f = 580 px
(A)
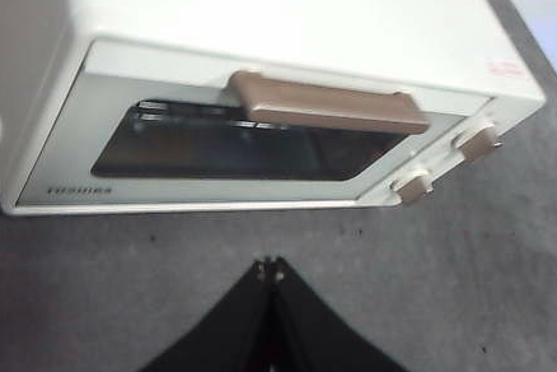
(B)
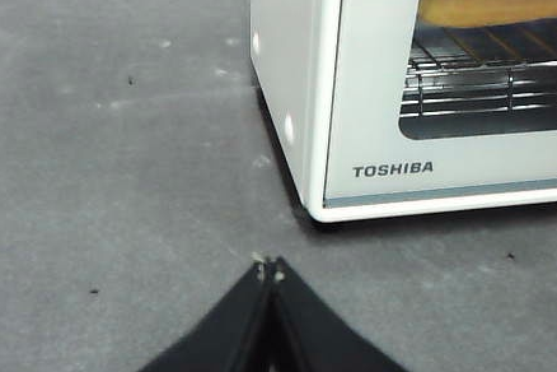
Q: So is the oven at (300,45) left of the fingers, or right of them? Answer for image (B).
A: right
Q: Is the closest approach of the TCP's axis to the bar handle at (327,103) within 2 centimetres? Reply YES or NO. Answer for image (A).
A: NO
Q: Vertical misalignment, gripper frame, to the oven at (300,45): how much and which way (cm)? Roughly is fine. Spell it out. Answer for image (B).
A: up three centimetres
